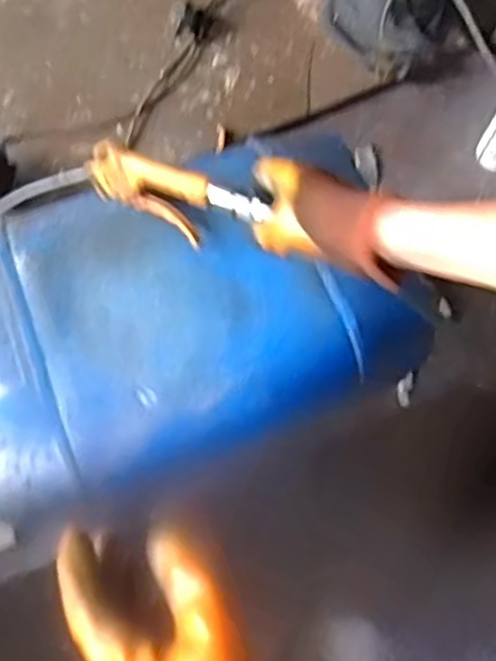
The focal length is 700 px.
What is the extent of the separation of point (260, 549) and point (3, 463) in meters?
0.83

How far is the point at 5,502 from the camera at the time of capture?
0.60 meters

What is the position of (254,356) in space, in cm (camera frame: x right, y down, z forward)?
(0.4, 2.2, 63.4)

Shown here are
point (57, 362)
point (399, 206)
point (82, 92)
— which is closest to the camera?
point (399, 206)

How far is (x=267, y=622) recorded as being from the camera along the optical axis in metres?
1.24

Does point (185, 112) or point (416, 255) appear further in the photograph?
point (185, 112)

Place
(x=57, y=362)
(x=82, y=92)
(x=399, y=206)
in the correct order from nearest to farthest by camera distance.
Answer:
(x=399, y=206)
(x=57, y=362)
(x=82, y=92)

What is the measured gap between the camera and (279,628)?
4.065 ft

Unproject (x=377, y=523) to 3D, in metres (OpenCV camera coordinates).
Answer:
(0.244, 0.369, 1.424)

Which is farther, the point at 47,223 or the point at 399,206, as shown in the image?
the point at 47,223

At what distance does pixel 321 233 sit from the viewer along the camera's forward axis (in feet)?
1.72

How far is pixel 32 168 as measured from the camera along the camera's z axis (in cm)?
90.9

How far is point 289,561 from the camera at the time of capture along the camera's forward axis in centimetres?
135.9

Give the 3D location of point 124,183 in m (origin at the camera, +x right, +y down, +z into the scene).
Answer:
(-0.115, -0.136, 0.629)

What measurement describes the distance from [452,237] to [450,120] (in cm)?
62.0

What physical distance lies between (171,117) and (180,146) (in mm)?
44

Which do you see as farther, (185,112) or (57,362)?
(185,112)

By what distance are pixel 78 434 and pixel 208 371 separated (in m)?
0.12

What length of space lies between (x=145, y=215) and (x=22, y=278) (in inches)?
5.19

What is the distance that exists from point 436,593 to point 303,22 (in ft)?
3.44

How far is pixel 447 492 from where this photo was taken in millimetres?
1433

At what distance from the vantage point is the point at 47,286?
24.84 inches

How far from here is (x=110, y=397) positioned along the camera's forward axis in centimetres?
60.1
